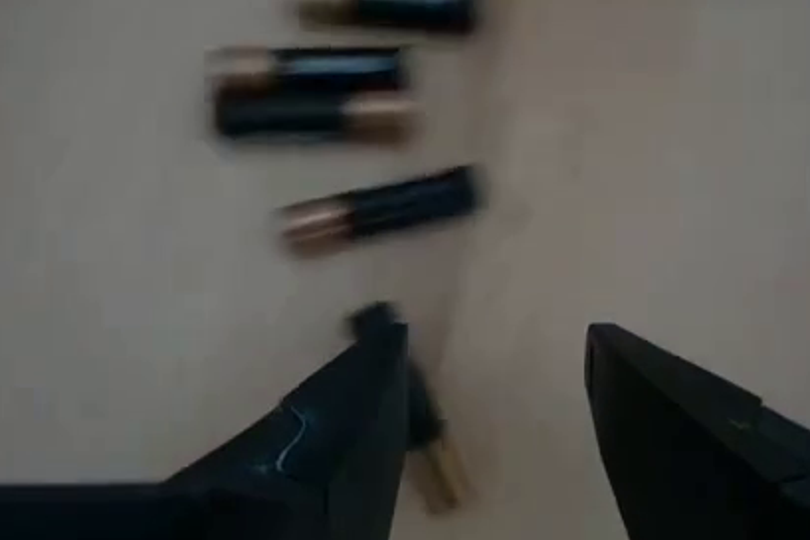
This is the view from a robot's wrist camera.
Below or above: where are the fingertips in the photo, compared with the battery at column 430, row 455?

Above

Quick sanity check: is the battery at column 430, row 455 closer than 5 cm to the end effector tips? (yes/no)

Yes

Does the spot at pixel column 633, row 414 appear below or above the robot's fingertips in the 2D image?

Below

